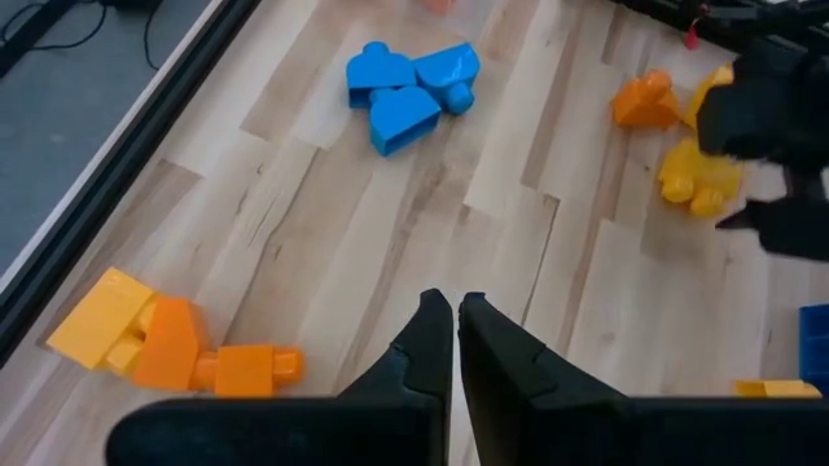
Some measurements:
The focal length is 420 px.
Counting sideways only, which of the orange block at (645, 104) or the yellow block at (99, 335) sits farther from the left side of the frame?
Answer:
the orange block
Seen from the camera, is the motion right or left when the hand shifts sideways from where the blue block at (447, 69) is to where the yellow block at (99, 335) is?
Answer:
left
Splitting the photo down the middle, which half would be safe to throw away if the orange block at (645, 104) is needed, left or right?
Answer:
left
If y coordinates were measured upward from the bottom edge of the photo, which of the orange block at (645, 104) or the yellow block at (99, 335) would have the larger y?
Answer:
the orange block
